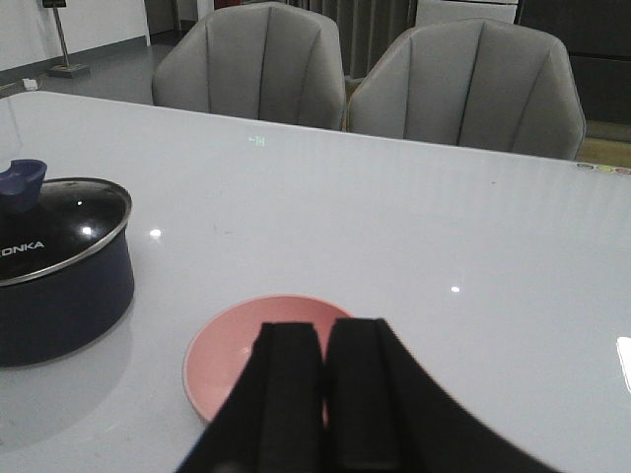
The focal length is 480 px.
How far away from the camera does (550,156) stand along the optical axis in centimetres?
98.3

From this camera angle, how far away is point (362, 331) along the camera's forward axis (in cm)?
10.6

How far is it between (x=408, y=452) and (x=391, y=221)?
57.1 centimetres

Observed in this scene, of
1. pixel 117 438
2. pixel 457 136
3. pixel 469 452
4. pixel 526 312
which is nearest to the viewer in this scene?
pixel 469 452

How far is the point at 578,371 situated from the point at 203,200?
482 mm

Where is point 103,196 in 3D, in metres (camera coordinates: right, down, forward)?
(-0.197, -0.027, 0.460)

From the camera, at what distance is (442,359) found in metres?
0.427

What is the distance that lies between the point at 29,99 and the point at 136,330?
0.822m

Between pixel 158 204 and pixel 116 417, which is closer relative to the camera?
pixel 116 417

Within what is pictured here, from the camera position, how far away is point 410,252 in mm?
571

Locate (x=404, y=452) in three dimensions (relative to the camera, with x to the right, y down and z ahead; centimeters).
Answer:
(1.4, 3.4, 7.2)

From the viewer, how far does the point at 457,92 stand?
111.5 cm

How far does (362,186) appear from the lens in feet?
2.367

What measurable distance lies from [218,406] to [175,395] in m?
0.062

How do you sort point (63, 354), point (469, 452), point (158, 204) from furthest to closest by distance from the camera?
point (158, 204)
point (63, 354)
point (469, 452)

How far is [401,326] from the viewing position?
1.516 feet

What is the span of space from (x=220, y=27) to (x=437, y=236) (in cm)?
87.1

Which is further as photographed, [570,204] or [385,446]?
[570,204]

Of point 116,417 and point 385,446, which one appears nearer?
point 385,446

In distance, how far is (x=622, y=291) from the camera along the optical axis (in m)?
0.521

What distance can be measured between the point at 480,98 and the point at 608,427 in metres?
0.859

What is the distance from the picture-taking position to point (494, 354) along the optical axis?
435 millimetres

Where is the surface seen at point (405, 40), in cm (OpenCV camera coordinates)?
(21.2, -41.9, 110.8)
